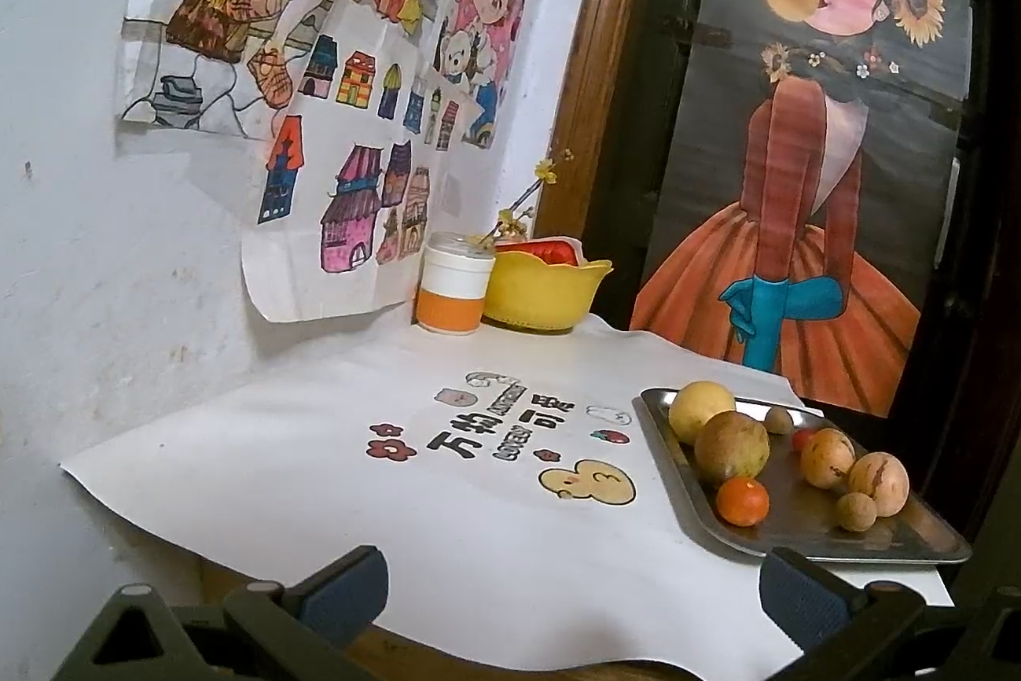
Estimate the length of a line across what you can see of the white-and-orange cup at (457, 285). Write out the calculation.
Physical size ≈ 7.8 cm
Opposite edges: (420, 277), (486, 292)
Apparent size = √((486 − 420)² + (292 − 277)²) = 68 px
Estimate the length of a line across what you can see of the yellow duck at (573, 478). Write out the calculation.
Physical size ≈ 6.2 cm
Opposite edges: (539, 473), (635, 487)
Apparent size = √((635 − 539)² + (487 − 473)²) = 97 px
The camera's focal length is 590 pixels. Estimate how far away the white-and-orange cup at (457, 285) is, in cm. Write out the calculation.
Distance = focal length × physical size ÷ apparent size = 590 × 7.8 ÷ 68 = 67.7 cm
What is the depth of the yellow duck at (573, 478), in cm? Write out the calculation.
Distance = focal length × physical size ÷ apparent size = 590 × 6.2 ÷ 97 = 37.7 cm
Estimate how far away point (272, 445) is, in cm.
30.8
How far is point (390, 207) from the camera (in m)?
0.509
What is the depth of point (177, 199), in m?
0.267
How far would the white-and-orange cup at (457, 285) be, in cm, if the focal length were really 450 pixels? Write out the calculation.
Distance = focal length × physical size ÷ apparent size = 450 × 7.8 ÷ 68 = 51.6 cm
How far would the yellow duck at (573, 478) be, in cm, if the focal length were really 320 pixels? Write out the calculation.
Distance = focal length × physical size ÷ apparent size = 320 × 6.2 ÷ 97 = 20.5 cm
